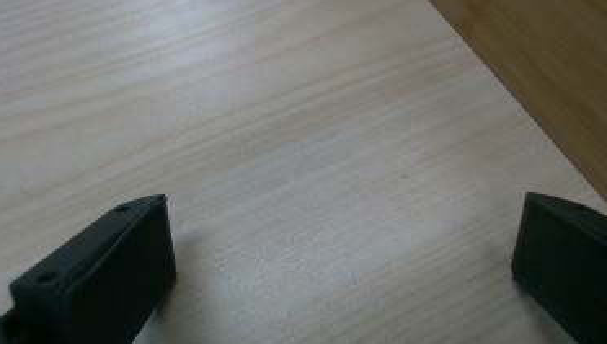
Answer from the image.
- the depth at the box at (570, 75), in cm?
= 10.8
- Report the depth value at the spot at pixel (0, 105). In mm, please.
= 125
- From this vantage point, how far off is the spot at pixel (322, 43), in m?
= 0.144
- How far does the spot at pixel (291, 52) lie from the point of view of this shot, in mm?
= 141
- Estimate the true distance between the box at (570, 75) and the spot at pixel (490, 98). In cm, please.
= 2.6
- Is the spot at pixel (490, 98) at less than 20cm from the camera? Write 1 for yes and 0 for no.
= 1
